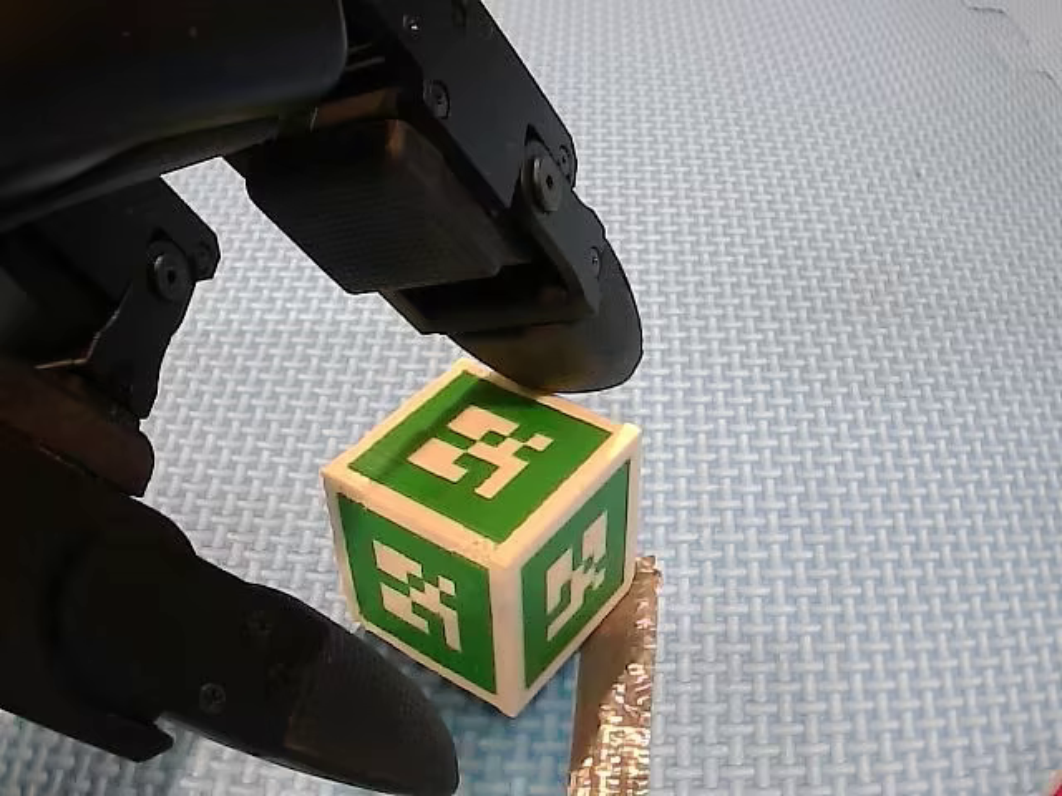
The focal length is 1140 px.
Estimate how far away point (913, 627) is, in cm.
17.0
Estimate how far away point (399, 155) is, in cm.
10.6
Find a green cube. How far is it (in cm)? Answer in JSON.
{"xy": [485, 506], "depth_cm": 14.1}
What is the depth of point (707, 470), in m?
0.198
